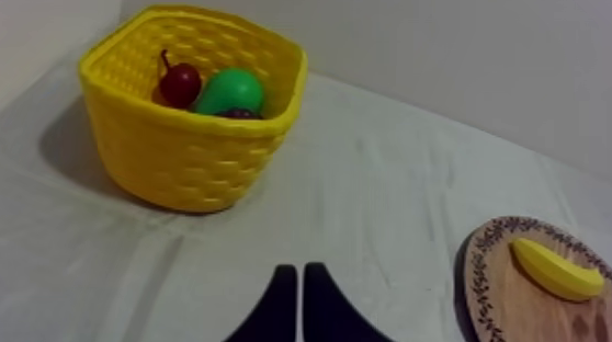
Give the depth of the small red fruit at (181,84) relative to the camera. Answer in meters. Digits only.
0.434
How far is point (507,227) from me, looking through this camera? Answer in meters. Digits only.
0.457
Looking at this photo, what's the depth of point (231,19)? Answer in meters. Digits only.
0.448
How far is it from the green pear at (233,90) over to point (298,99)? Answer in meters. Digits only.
0.106
